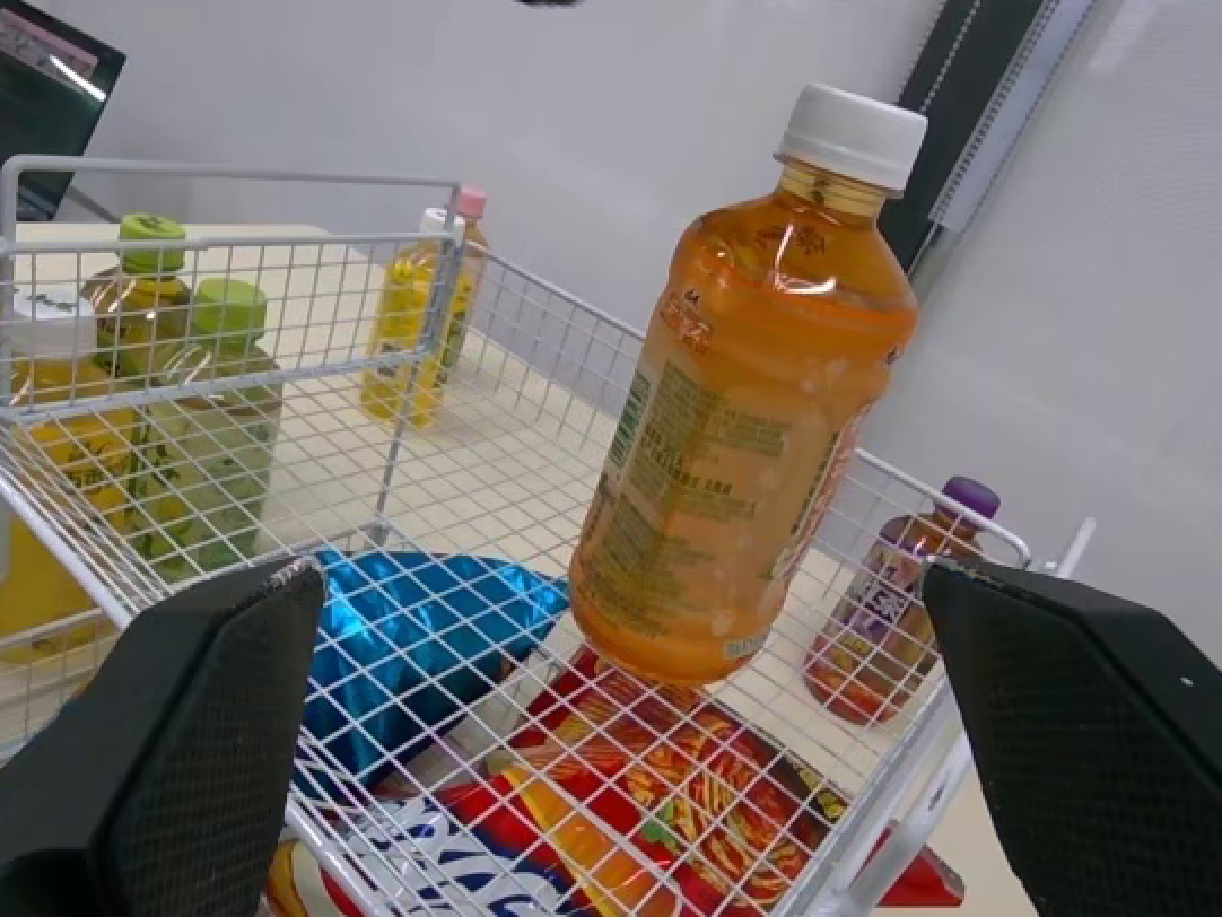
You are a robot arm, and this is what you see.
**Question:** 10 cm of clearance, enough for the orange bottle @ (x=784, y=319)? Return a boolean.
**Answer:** true

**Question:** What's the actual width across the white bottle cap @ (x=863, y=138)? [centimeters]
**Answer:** around 1.8 cm

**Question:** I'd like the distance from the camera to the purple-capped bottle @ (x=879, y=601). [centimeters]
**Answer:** around 48.8 cm

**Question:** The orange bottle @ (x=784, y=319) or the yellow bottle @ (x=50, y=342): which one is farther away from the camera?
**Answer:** the yellow bottle

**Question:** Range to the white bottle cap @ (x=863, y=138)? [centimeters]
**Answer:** around 19.9 cm

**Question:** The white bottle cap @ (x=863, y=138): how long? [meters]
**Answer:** around 0.030 m

